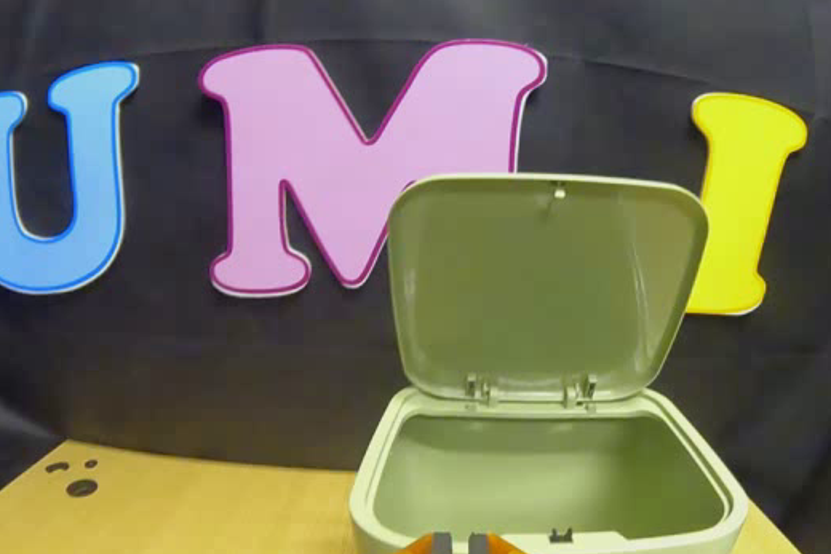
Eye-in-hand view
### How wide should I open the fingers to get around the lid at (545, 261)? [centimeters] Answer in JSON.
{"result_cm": 19.4}

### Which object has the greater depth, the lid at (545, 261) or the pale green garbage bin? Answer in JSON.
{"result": "pale green garbage bin"}

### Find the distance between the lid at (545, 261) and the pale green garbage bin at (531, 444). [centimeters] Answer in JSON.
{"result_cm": 16.4}

